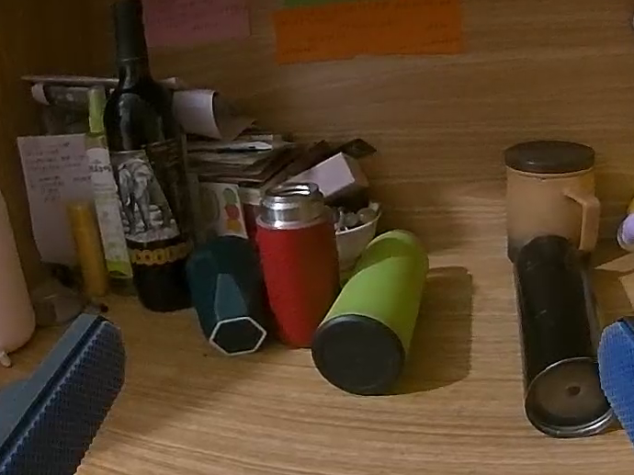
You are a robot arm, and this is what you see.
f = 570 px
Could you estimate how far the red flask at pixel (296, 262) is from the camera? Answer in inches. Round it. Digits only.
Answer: 17
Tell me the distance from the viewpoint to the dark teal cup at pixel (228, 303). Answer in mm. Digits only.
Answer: 428
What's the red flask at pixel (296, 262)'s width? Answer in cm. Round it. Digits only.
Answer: 6
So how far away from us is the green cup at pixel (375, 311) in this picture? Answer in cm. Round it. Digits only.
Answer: 37
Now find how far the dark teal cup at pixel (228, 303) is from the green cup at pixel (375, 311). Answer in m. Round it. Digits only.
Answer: 0.13
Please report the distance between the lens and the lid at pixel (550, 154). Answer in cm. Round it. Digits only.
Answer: 52
